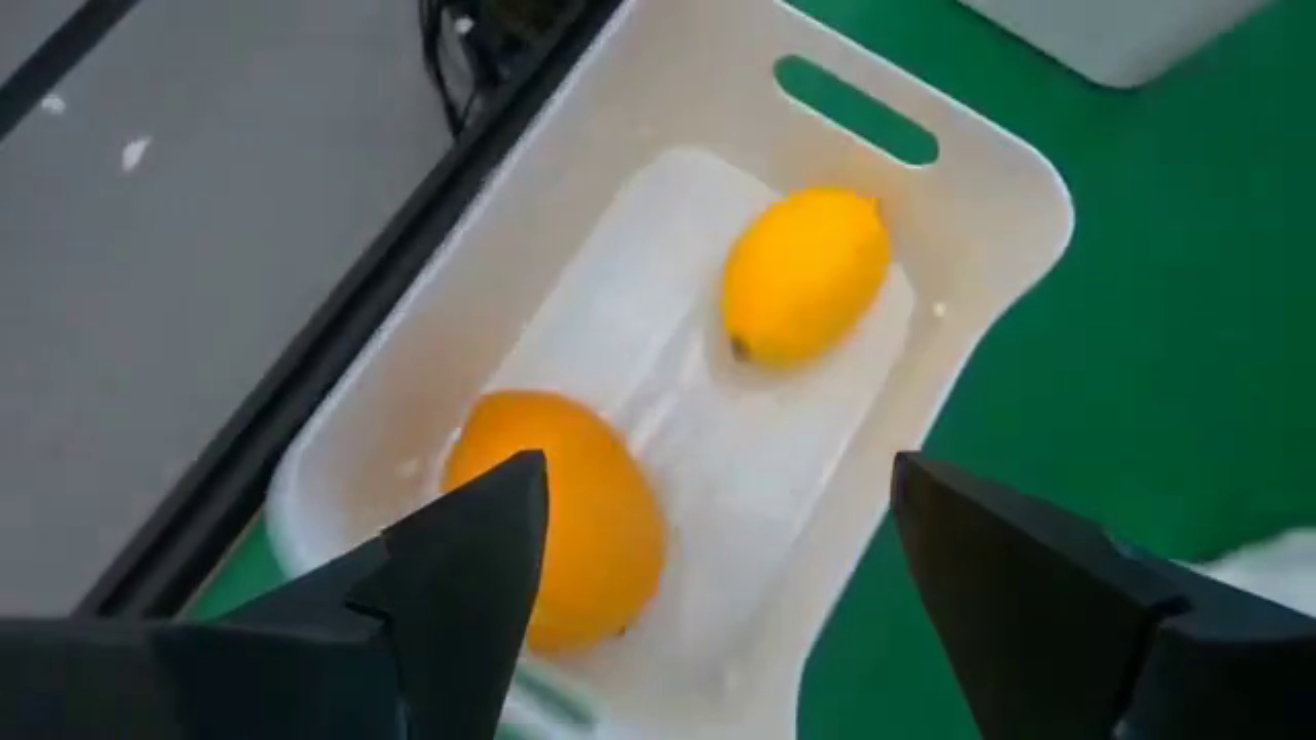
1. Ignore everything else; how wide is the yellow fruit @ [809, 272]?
2.5 in
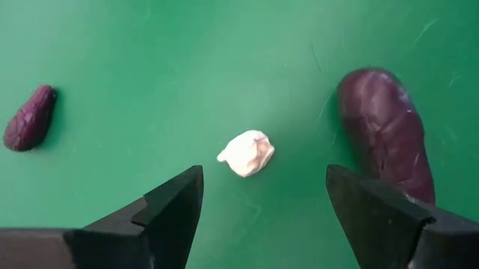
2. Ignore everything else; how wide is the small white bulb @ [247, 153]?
1.4 in
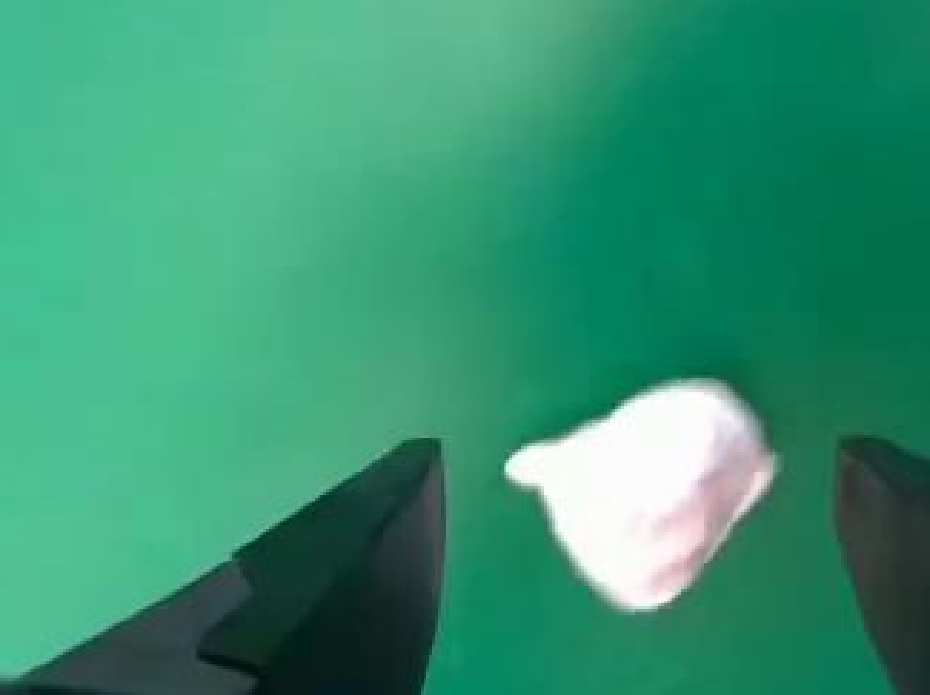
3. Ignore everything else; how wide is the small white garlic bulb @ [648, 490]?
1.0 in
